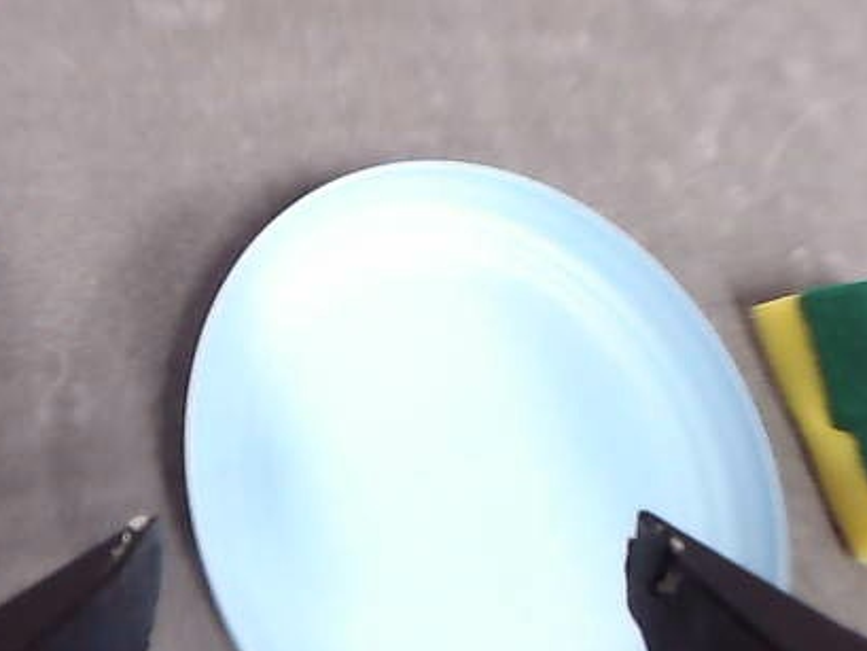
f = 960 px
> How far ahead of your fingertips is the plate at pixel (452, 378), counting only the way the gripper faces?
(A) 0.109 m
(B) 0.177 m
(B) 0.177 m
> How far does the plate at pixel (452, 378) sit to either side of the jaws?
0.019 m right
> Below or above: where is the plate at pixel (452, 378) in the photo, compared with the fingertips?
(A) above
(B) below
(A) above
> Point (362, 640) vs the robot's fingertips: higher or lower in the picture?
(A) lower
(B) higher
(A) lower
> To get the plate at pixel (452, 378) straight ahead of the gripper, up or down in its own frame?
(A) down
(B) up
(A) down
